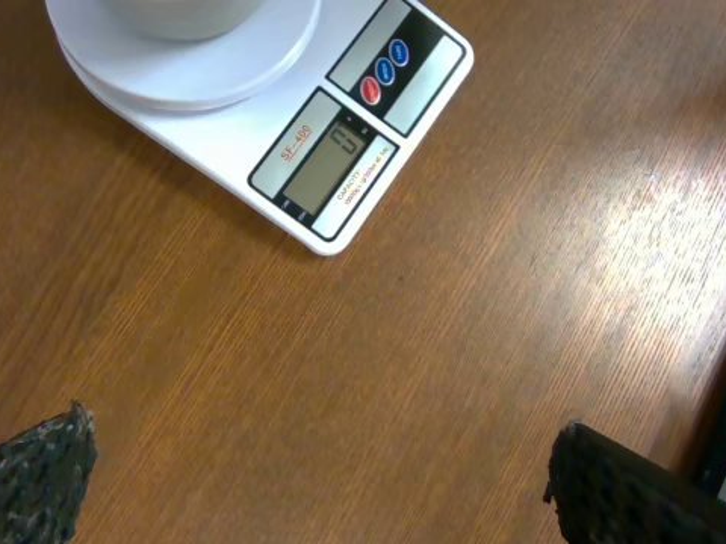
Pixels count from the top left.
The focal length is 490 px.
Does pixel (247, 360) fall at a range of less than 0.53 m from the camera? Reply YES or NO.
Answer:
YES
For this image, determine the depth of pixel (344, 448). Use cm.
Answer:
The depth is 25.9 cm.
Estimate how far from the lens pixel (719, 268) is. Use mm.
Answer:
Its depth is about 305 mm.
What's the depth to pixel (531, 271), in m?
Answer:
Around 0.288 m.
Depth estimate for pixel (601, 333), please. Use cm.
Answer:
I'd estimate 28.8 cm.
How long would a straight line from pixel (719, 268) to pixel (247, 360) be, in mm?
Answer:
Just about 282 mm.
